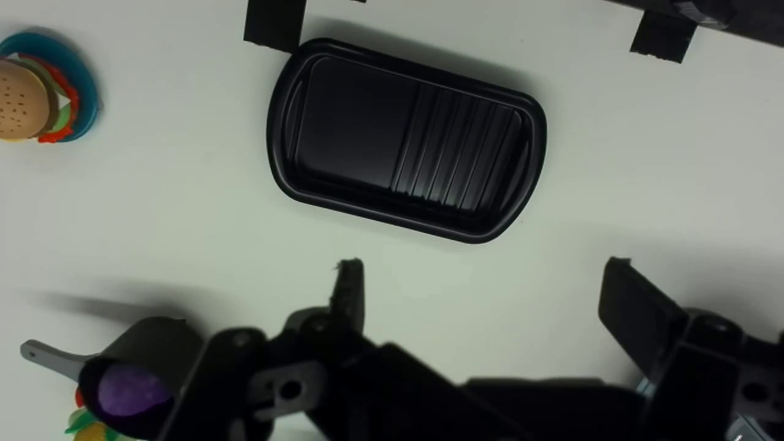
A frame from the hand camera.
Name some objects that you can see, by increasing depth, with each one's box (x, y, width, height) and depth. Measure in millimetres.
- toy hamburger: [0, 32, 98, 111]; 385 mm
- blue plate: [0, 32, 99, 111]; 405 mm
- black rectangular tray: [267, 39, 279, 204]; 438 mm

